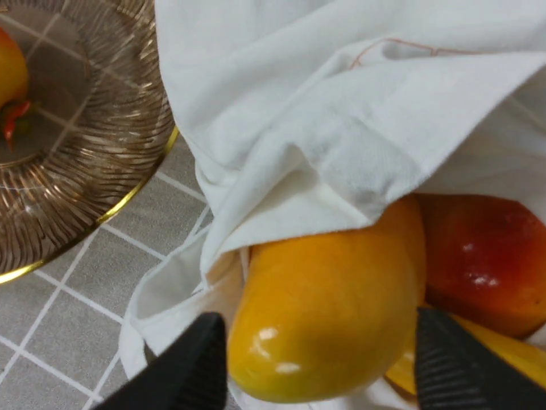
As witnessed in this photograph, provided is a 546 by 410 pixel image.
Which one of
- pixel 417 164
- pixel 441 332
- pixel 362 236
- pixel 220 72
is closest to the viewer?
pixel 441 332

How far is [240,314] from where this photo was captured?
6.70 inches

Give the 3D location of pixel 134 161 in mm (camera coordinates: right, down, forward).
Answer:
(-77, -24, 292)

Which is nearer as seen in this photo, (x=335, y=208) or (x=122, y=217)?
(x=335, y=208)

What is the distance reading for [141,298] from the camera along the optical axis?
225 millimetres

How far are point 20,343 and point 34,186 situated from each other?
0.087 metres

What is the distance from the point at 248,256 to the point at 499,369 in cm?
11.4

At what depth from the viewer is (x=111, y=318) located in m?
0.288

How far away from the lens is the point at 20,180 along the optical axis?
306 millimetres

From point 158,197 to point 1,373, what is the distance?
0.124 metres

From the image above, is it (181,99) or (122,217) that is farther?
(122,217)

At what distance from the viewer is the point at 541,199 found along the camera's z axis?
0.655 feet

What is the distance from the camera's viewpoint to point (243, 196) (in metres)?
0.173

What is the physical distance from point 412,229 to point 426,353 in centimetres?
9.5

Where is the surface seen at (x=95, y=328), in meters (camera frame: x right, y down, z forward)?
(-0.096, 0.067, 0.287)

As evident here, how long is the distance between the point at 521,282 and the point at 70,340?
230 mm

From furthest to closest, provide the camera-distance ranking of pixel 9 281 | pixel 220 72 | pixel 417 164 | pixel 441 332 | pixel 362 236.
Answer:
pixel 9 281, pixel 220 72, pixel 362 236, pixel 417 164, pixel 441 332

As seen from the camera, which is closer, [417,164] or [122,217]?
[417,164]

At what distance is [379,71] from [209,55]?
0.097m

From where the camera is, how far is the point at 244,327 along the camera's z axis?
165mm

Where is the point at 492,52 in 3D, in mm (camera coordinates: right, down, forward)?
(76, -53, 176)

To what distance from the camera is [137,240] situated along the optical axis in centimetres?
29.6

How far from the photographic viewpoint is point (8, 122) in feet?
0.948
